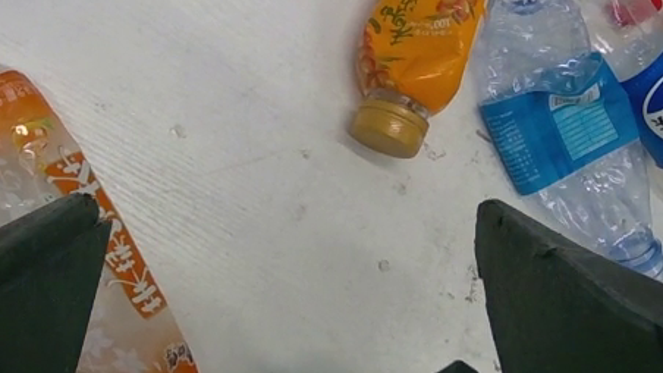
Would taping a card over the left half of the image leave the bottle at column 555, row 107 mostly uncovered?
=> Yes.
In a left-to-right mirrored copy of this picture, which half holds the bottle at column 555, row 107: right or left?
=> Left.
